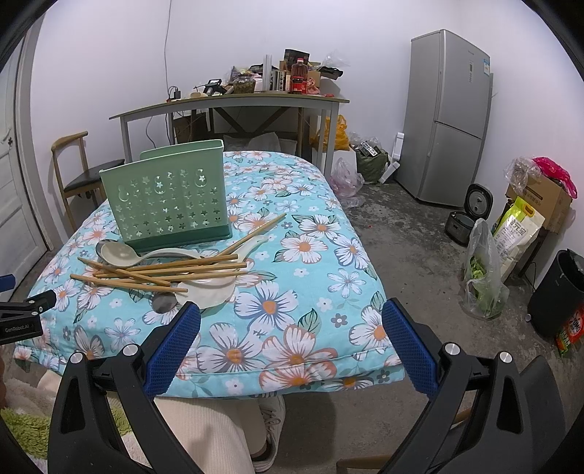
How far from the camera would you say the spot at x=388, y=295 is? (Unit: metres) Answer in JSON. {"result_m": 0.9}
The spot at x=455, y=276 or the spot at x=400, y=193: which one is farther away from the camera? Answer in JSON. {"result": "spot at x=400, y=193"}
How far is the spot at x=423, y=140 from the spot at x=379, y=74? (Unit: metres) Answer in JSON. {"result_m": 0.8}
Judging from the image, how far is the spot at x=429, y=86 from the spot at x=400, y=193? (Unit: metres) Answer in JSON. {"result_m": 1.1}
